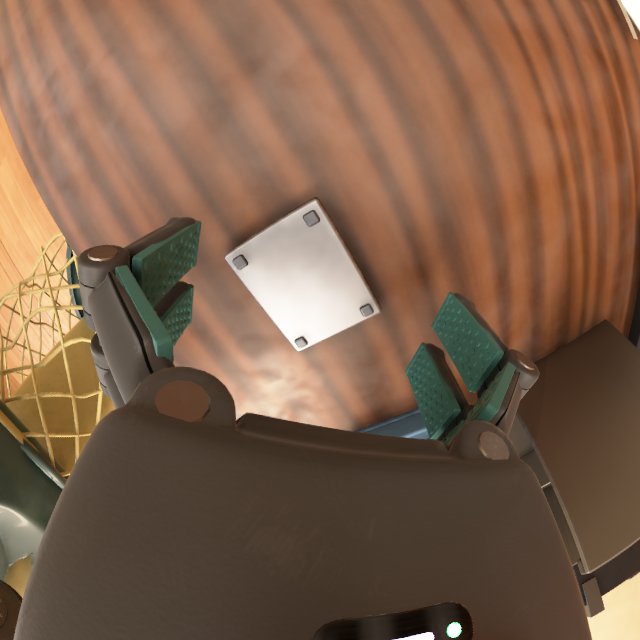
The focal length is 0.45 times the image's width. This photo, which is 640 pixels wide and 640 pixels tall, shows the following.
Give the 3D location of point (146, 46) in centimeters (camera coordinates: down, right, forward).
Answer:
(-14.3, -9.1, 8.3)

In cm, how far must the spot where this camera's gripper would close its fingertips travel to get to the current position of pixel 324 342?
5.8

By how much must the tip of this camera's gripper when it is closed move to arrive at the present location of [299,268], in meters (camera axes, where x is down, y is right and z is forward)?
(-0.020, -0.009, 0.019)

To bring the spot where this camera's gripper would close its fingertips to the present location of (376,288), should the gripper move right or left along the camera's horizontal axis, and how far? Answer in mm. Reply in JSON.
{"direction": "right", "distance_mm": 34}

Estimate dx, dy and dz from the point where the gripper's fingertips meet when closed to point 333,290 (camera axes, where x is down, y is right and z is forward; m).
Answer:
(-0.009, 0.009, 0.026)

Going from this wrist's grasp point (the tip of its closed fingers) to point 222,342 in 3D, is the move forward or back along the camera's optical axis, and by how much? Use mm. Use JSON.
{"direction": "forward", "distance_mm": 54}

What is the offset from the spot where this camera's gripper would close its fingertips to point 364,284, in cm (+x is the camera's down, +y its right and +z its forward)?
(-1.2, 2.5, 2.4)

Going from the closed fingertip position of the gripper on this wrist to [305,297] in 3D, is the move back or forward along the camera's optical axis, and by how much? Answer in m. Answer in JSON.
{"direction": "forward", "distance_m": 0.028}

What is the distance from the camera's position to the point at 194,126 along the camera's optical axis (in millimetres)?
113

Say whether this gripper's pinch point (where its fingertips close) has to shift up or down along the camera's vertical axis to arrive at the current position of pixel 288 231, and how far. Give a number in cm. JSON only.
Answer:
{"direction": "up", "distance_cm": 3.7}

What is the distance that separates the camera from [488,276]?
15.8cm

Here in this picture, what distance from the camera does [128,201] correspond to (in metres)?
0.131

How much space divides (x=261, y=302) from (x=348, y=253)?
55mm

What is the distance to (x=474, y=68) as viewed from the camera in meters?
0.094

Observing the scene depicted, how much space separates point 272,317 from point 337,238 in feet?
0.190

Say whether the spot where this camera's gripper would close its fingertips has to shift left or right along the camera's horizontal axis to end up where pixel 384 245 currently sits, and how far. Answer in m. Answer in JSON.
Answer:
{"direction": "right", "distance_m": 0.036}

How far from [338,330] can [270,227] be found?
0.070 m

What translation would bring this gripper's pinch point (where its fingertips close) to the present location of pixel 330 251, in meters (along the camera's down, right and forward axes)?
(-0.028, 0.007, 0.014)

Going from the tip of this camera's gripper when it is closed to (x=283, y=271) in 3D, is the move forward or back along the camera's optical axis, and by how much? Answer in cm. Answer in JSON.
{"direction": "forward", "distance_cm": 2.0}

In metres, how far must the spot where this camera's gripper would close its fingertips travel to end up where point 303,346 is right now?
0.049
